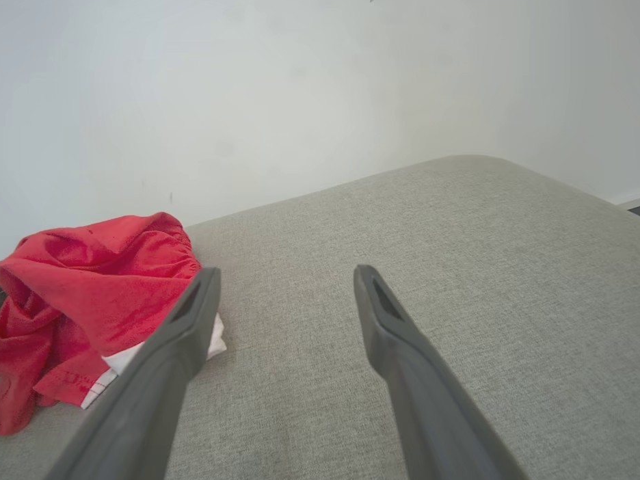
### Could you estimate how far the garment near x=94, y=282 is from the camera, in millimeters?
179

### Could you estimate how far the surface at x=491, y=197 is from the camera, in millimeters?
346

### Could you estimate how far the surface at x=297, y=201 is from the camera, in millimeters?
423

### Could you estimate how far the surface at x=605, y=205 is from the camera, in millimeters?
301

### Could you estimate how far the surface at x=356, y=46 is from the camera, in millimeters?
519

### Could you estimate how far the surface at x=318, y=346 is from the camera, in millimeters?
210

